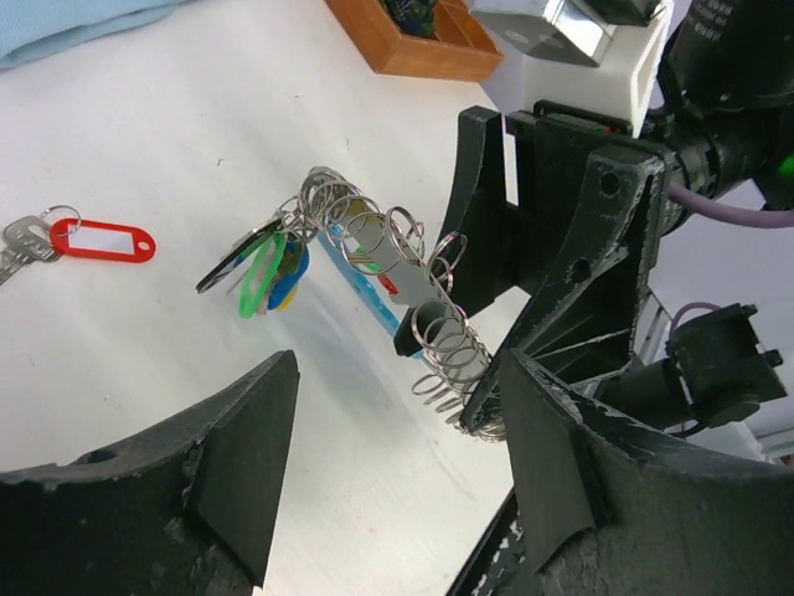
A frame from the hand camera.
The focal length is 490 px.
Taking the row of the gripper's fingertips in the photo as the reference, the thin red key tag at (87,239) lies above it.
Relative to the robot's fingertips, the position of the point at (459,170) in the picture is higher.
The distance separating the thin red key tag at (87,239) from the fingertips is 19.3 centimetres.
